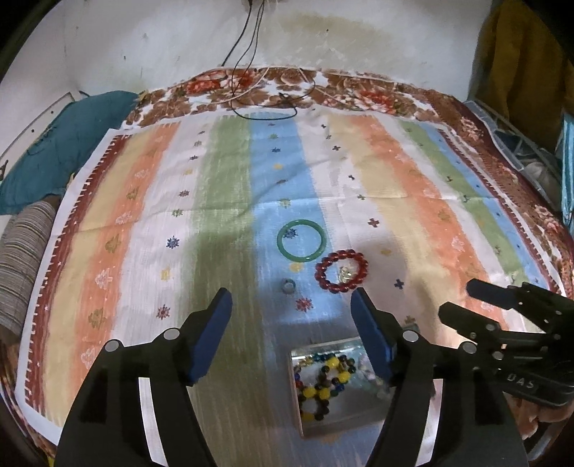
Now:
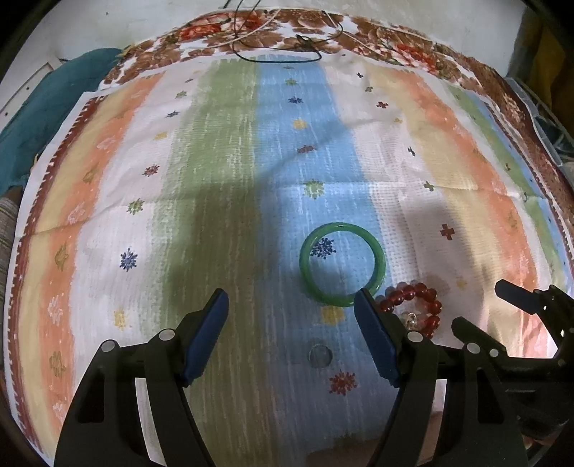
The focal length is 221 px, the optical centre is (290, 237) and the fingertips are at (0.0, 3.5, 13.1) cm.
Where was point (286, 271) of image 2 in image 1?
[269, 245]
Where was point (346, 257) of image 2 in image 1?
[303, 237]
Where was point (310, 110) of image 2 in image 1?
[285, 156]
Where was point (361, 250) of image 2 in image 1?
[312, 233]
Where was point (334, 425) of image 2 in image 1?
[301, 333]
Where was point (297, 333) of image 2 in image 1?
[275, 275]
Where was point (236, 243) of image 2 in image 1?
[241, 232]
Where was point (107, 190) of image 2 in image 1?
[151, 203]
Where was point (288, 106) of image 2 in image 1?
[271, 155]
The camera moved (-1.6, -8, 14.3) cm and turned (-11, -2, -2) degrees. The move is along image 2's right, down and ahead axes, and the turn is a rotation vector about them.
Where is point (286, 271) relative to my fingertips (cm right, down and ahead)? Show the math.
Same point in image 1: (269, 245)
Lens distortion: small
Corrected for the turn = (269, 245) rotated by (11, 2, 2) degrees = (277, 202)
Shift in y = 202 - 271 = -69 px
Pixels from centre = 202 - 237 = -35 px
Depth = (focal length · move down - pixels from centre · move ahead) / shift = (221 · (-8) - (-35) · 14.3) / (-69) = (-1768 - (-500.5)) / (-69) = -1267.5 / (-69) = 18.4 cm
Right of the camera = (x - centre x) · depth / focal length = (286 - 290) · 18.4 / 221 = -0.3 cm
Down from the camera = (y - centre y) · depth / focal length = (271 - 237) · 18.4 / 221 = 2.8 cm
Offset = (right, down, depth) - fingertips = (-0.3, 2.8, 18.4) - (0.0, 3.5, 13.1) = (-0.3, -0.7, 5.3) cm
Between the fingers? no
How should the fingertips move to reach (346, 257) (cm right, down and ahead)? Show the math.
Same point in image 1: (303, 237)
Lens distortion: small
Corrected for the turn = (303, 237) rotated by (11, 2, 2) degrees = (312, 195)
Shift in y = 195 - 257 = -62 px
Pixels from centre = 195 - 237 = -42 px
Depth = (focal length · move down - pixels from centre · move ahead) / shift = (221 · (-8) - (-42) · 14.3) / (-62) = (-1768 - (-600.6)) / (-62) = -1167.4 / (-62) = 18.8 cm
Right of the camera = (x - centre x) · depth / focal length = (346 - 290) · 18.8 / 221 = 4.8 cm
Down from the camera = (y - centre y) · depth / focal length = (257 - 237) · 18.8 / 221 = 1.7 cm
Offset = (right, down, depth) - fingertips = (4.8, 1.7, 18.8) - (0.0, 3.5, 13.1) = (4.8, -1.8, 5.7) cm
Between the fingers? no
